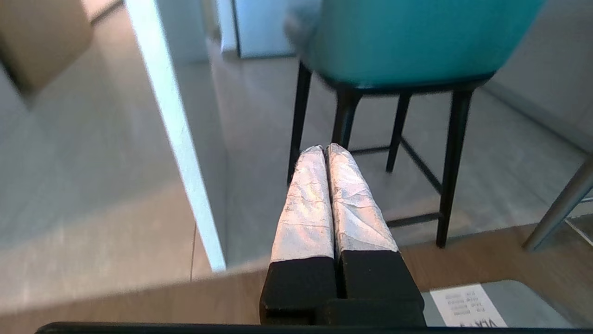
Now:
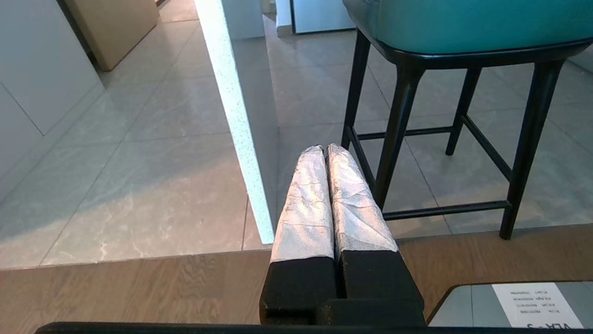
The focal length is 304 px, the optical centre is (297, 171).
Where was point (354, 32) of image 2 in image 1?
[296, 58]
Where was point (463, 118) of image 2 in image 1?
[399, 138]
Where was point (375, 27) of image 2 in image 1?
[315, 57]
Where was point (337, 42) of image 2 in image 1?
[281, 66]
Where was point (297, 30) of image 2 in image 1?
[242, 56]
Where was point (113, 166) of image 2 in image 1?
[39, 198]
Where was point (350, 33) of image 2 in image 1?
[294, 58]
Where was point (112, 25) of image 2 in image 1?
[37, 43]
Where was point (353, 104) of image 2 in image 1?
[298, 127]
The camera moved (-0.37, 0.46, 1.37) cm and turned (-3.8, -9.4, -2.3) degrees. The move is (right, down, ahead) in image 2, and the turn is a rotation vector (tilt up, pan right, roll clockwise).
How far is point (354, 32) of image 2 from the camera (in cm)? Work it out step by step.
In image 1: (296, 58)
Lens distortion: small
Without the rotation = (296, 58) rotated by (3.8, 9.4, 2.3) degrees = (352, 34)
Disparity in x = 352 - 354 = -2 px, too small to triangulate
Depth ≈ 216.1 cm
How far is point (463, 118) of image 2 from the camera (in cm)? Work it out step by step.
In image 1: (399, 138)
Lens distortion: small
Without the rotation = (399, 138) rotated by (3.8, 9.4, 2.3) degrees = (461, 120)
Disparity in x = 461 - 463 = -2 px, too small to triangulate
Depth ≈ 97.3 cm
